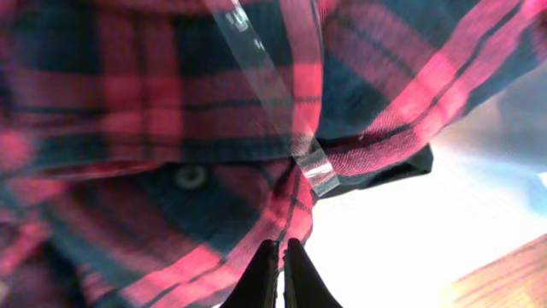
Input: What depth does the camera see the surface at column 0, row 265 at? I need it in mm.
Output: 129 mm.
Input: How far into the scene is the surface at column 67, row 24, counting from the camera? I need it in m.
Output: 0.101 m.
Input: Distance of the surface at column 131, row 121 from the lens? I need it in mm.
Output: 111 mm.
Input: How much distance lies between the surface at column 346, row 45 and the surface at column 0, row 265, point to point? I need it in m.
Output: 0.188 m.
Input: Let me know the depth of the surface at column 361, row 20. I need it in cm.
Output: 11.6 cm.
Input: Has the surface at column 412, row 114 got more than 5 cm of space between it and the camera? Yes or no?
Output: Yes.
